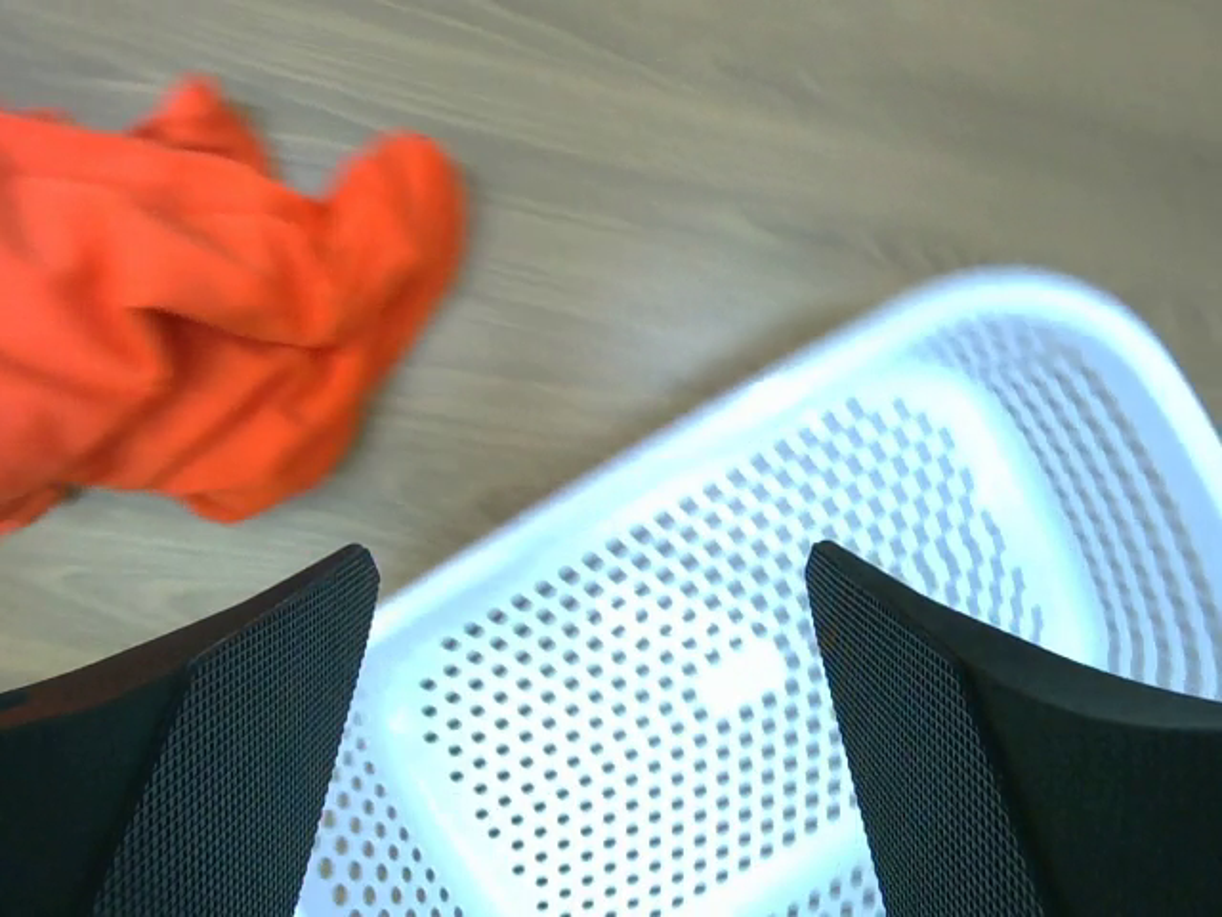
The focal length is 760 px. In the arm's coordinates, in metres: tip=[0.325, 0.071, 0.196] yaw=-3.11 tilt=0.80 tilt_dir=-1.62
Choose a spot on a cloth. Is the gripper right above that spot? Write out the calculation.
Cloth: at (205, 319)
Spot straight below the gripper: (577, 500)
Error right in the image: about -0.117 m
Error up in the image: about 0.060 m
Image right, in the arm's axes = (cos(yaw), sin(yaw)) = (cos(-3.11), sin(-3.11)) = (-1.000, -0.032)
Image up, in the arm's axes = (-sin(yaw), cos(yaw)) = (0.032, -1.000)
Move = error right * image right + error up * image up = -0.117 * (-1.000, -0.032) + 0.060 * (0.032, -1.000) = (0.119, -0.056) m
Target = tip + move = (0.325, 0.071) + (0.119, -0.056) = (0.444, 0.015) m
Distance to move = sqrt(0.119^2 + (-0.056)^2) = 0.132 m
Lined up (within 0.02 m)? 0.132 >= 0.02, so no
